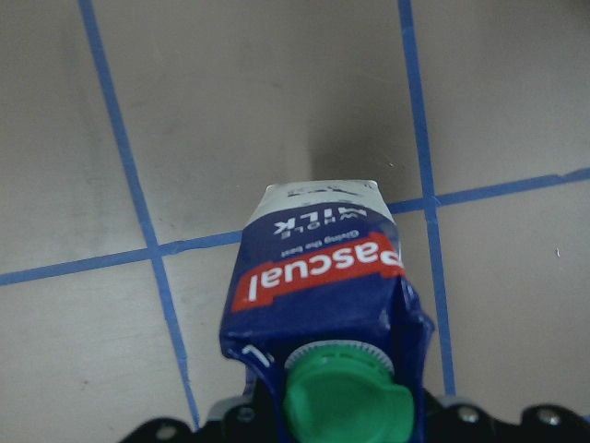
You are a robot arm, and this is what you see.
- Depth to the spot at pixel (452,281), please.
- That's 375 mm.
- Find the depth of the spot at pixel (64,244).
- The spot at pixel (64,244) sits about 362 mm away.
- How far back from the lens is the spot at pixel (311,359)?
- It's about 120 mm away.
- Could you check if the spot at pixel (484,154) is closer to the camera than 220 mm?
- Nope
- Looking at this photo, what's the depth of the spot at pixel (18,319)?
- It's about 377 mm away.
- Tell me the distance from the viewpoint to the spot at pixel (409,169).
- 352 mm or so.
